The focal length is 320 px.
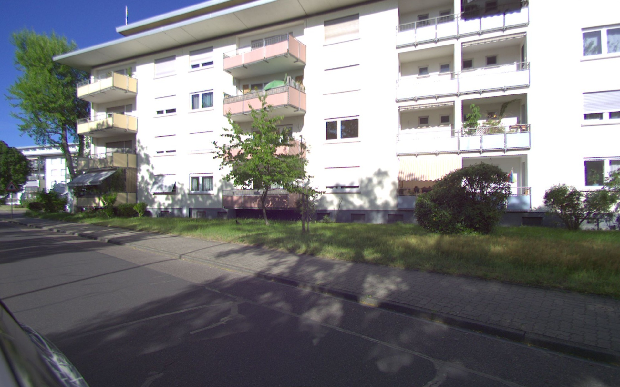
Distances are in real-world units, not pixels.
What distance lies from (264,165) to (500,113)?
12.2 meters

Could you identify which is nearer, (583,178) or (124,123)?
(583,178)

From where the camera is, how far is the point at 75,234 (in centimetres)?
1459

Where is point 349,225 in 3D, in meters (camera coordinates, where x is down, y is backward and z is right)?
(1.54, -15.43, 2.14)

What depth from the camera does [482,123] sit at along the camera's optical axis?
16539mm

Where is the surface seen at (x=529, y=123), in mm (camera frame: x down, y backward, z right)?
(-3024, -14582, 10146)

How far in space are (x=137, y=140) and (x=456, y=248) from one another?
2376 cm

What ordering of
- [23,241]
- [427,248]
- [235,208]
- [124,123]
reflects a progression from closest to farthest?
[427,248] < [23,241] < [235,208] < [124,123]

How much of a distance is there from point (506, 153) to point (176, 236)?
48.9 feet

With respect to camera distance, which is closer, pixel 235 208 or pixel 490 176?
pixel 490 176

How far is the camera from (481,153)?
15.2 m

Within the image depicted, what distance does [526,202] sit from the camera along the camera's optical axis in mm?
14421

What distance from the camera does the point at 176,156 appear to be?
2259cm

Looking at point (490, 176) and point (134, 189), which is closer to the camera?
point (490, 176)

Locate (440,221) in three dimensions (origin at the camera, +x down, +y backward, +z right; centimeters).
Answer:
(96, -1102, 462)

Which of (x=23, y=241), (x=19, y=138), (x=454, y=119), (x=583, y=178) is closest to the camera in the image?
(x=23, y=241)

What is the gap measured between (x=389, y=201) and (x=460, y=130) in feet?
15.5

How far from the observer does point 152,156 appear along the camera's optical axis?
23.5m

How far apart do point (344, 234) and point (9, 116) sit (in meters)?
28.8

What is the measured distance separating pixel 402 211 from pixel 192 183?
1428 cm

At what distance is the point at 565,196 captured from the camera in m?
11.6

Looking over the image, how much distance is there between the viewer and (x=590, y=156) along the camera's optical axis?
13.7 metres

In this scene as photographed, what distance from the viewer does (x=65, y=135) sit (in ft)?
87.5
